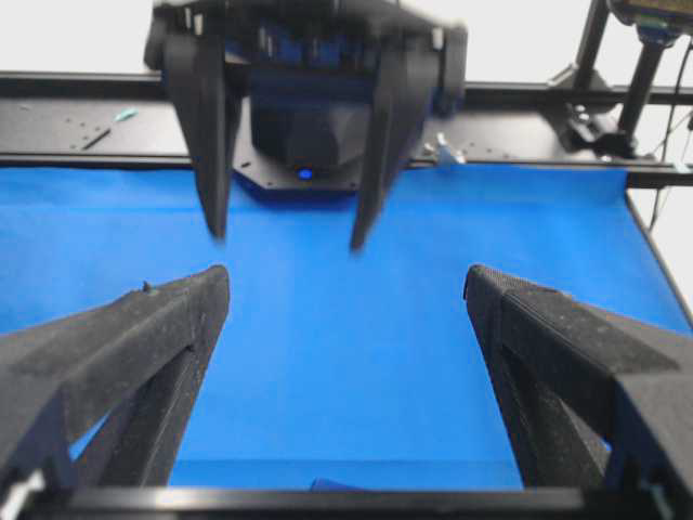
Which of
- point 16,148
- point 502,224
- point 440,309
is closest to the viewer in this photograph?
point 440,309

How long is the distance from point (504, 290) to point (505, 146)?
63.8 centimetres

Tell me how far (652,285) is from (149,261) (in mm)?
434

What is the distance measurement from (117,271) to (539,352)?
0.519 metres

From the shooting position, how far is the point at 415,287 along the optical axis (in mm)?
582

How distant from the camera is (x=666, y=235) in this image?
2.100 feet

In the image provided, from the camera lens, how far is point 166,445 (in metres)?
0.131

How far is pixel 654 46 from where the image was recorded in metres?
0.697

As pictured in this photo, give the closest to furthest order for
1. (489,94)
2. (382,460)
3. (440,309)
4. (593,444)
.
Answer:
(593,444) → (382,460) → (440,309) → (489,94)

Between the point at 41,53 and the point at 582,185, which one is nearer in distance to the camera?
the point at 582,185

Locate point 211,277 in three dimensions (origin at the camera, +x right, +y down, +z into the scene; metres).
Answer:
(-0.028, 0.005, 0.154)

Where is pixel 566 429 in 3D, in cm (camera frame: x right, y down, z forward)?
(4.3, 3.3, 12.8)

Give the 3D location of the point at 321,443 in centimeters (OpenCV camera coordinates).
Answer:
(-1.0, 12.8, 47.0)

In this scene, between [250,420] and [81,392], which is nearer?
[81,392]

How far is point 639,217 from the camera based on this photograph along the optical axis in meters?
0.653

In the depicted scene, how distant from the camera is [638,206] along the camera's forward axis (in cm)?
67.1

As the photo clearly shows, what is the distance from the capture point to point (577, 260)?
61.2 cm

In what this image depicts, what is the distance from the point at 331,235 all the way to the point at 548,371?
51.5cm

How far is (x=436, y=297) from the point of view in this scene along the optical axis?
0.576m

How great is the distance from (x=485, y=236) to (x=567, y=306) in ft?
1.695

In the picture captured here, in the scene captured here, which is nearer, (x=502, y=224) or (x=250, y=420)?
(x=250, y=420)

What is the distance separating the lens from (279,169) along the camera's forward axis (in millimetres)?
657

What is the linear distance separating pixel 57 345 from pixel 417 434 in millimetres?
400
